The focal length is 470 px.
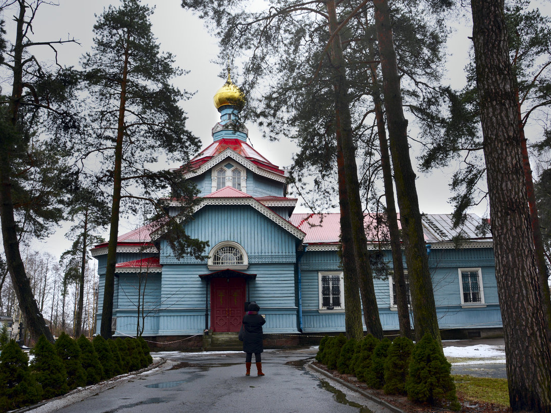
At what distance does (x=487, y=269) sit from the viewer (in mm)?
24482

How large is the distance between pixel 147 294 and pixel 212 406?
16.6 metres

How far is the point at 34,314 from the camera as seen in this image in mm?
10954

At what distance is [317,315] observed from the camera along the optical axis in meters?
23.1

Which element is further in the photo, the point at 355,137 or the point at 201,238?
the point at 201,238

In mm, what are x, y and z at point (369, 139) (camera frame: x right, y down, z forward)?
(2812, -2002, 14175)

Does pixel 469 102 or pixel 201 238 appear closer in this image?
pixel 469 102

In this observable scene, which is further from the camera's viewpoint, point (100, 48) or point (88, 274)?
point (88, 274)

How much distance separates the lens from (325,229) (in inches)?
1055

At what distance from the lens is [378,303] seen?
23601 mm

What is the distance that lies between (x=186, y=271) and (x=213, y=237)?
6.41 feet

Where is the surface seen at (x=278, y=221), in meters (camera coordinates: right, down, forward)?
(0.13, 0.71, 21.66)

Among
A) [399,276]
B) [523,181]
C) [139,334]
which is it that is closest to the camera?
[523,181]

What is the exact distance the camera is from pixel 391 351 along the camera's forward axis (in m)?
7.02

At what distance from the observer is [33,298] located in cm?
1139

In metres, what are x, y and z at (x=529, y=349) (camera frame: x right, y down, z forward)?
(2.73, 1.54, 5.09)

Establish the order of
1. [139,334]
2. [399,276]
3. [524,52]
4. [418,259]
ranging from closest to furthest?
[418,259] < [399,276] < [524,52] < [139,334]

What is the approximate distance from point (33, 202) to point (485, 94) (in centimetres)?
1692

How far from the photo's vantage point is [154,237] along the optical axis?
20.5 metres

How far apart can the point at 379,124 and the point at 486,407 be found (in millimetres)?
9438

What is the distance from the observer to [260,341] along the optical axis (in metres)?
9.77

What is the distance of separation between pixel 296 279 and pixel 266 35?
1426 cm

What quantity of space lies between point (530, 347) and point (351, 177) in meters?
6.51
